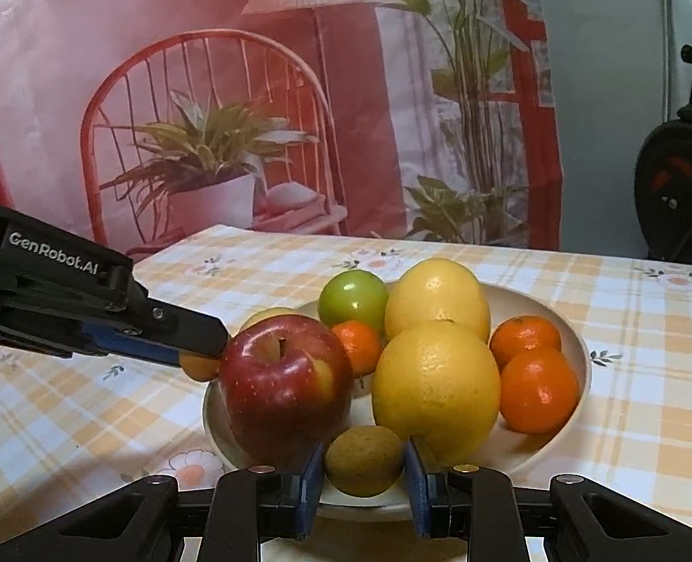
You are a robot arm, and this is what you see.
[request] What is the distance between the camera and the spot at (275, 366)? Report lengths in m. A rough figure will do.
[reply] The spot at (275, 366) sits about 0.19m away.
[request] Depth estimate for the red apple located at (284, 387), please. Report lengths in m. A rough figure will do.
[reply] The red apple located at (284, 387) sits about 0.18m away.
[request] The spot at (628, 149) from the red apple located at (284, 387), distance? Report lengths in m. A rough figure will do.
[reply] Looks like 1.49m.
